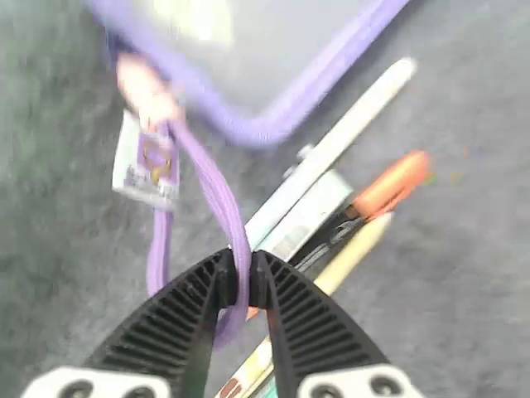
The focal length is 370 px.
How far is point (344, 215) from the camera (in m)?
0.196
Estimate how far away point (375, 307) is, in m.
0.208
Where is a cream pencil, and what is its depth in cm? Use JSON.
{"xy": [352, 249], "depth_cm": 20.0}
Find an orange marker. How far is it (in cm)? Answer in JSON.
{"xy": [389, 184], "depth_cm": 19.8}
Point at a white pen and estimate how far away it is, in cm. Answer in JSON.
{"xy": [348, 124], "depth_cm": 19.7}
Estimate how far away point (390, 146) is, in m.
0.205
